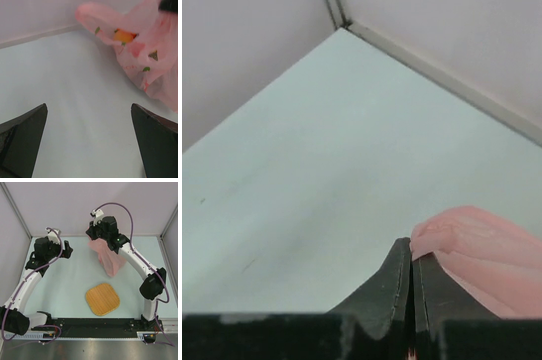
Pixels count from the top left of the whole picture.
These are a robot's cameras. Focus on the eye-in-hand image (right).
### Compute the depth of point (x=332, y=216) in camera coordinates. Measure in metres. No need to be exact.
0.53 m.

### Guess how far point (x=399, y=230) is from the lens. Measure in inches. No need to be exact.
19 in.

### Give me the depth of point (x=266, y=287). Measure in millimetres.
504 mm.

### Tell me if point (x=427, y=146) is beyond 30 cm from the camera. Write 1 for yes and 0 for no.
1

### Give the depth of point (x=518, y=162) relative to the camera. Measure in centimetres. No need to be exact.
50 cm.

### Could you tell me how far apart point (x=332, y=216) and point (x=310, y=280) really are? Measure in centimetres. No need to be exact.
9 cm.

